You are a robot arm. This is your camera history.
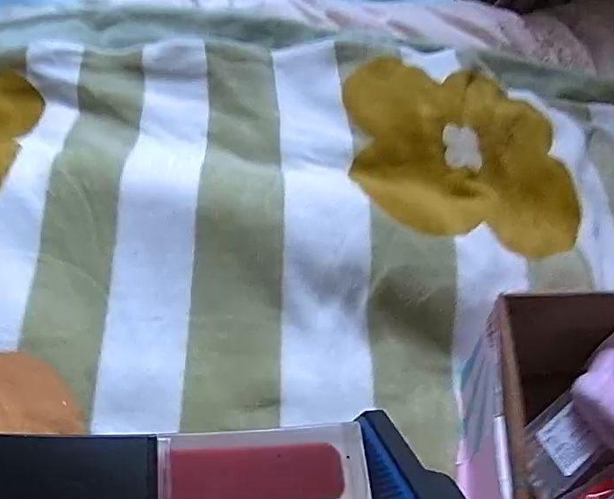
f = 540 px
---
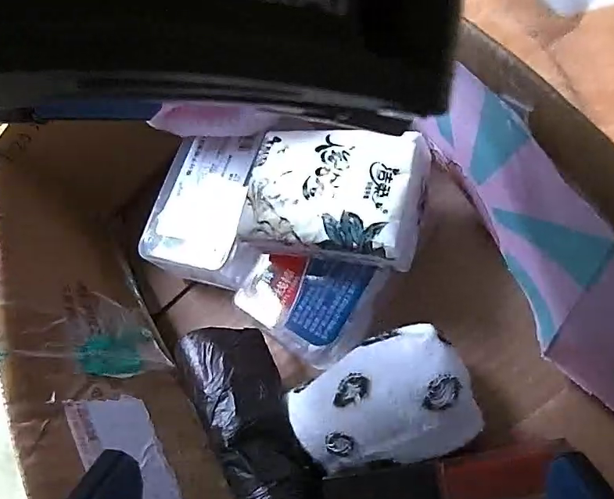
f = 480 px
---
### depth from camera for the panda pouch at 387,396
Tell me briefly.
The depth is 14.1 cm.

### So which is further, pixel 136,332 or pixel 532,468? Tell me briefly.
I'd go with pixel 136,332.

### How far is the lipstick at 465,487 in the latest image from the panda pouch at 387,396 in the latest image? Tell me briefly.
Around 3.9 cm, point to point.

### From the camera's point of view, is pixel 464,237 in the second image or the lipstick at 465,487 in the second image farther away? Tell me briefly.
Pixel 464,237 in the second image is deeper.

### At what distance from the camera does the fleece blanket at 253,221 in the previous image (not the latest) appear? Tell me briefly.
Approximately 43.4 cm.

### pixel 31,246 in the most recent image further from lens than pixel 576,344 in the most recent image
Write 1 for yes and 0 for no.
1

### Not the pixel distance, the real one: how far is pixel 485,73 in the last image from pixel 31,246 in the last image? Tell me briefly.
I get 18.9 cm.

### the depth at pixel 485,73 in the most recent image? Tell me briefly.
Around 9.8 cm.

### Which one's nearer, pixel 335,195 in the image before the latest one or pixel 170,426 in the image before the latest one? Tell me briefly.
Pixel 170,426 in the image before the latest one is closer to the camera.

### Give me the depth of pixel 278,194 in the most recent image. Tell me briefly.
It's 17.0 cm away.

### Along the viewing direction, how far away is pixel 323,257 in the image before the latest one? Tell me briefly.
Roughly 42.5 cm.

